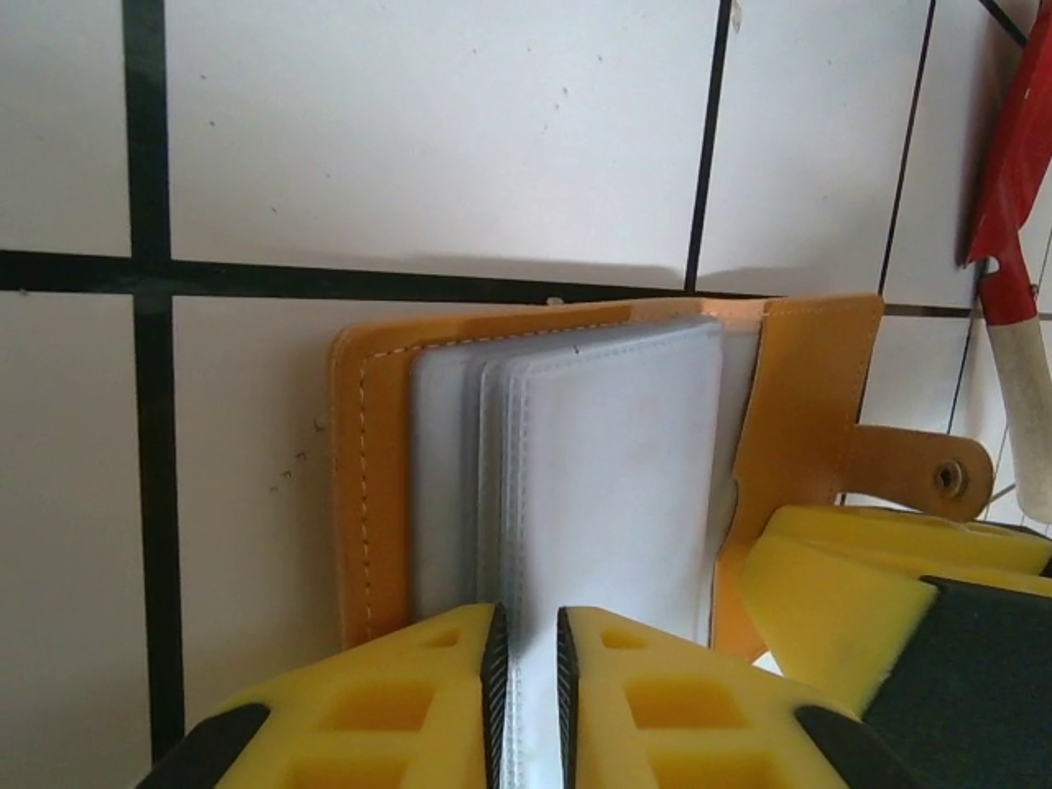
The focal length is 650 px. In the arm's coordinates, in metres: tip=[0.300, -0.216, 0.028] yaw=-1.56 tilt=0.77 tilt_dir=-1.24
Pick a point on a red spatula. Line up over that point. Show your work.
Red spatula: at (1021, 147)
Where the gripper would land: (532, 634)
Error right in the image ≈ 0.240 m
Error up in the image ≈ 0.087 m
Image right, in the arm's axes = (cos(yaw), sin(yaw)) = (cos(-1.56), sin(-1.56)) = (0.011, -1.000)
Image up, in the arm's axes = (-sin(yaw), cos(yaw)) = (1.000, 0.011)
Move = error right · image right + error up · image up = 0.240 · (0.011, -1.000) + 0.087 · (1.000, 0.011) = (0.090, -0.239) m
New position = tip + move = (0.300, -0.216) + (0.090, -0.239) = (0.390, -0.455) m
Distance to move = √(0.090² + (-0.239)²) = 0.255 m
Lined up before the move (within 0.02 m)? 0.255 ≥ 0.02, so no
